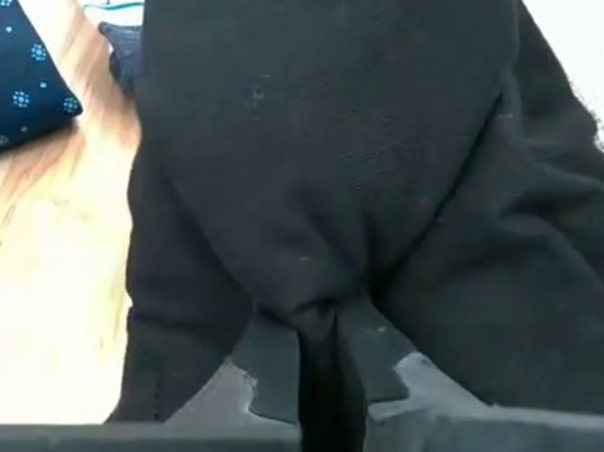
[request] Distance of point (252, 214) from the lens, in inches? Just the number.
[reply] 3.9
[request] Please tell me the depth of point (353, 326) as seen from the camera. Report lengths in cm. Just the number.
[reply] 8.6
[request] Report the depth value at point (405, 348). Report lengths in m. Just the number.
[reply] 0.080
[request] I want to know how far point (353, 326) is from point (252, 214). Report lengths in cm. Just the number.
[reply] 3.0
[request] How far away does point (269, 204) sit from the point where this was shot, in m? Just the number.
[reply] 0.099
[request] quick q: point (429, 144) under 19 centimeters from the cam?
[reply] yes
